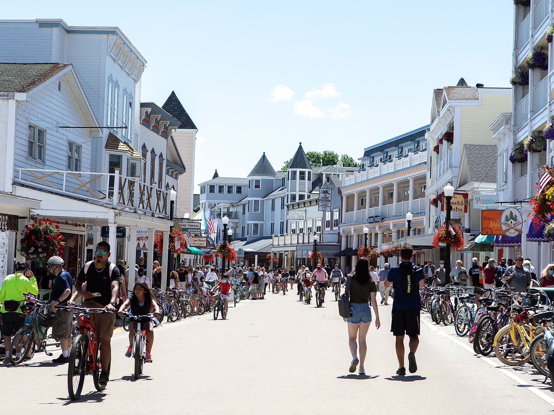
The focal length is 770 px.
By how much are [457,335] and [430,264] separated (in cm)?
2409

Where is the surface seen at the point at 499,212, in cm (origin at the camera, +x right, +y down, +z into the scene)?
(841, 19, 2907)

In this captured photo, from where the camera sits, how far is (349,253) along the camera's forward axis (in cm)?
6893

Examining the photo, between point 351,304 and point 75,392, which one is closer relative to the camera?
point 75,392

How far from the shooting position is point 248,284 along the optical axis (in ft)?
142

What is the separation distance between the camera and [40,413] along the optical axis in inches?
310

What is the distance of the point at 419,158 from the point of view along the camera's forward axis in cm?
5889

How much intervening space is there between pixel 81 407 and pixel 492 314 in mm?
8070

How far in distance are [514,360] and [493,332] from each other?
1486 millimetres

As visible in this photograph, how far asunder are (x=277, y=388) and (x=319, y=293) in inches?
917

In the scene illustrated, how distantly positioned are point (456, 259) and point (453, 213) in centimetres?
303

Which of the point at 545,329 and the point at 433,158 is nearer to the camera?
the point at 545,329

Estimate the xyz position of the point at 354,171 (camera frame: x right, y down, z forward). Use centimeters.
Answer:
(798, -369, 7880)

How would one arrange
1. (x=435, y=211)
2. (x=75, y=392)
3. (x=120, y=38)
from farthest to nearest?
(x=435, y=211)
(x=120, y=38)
(x=75, y=392)

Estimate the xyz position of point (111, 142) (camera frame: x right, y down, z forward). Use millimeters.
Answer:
(-6486, -2551, 30149)

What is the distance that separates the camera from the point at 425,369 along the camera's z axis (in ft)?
39.1

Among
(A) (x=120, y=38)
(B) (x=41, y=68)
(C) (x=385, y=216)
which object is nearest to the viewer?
(B) (x=41, y=68)

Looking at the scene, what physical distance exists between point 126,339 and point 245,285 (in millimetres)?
24194

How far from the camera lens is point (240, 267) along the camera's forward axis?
59566 mm

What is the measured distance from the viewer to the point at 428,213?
5433 cm

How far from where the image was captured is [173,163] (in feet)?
146

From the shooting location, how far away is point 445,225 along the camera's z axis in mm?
29820

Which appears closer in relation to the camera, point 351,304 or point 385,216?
point 351,304
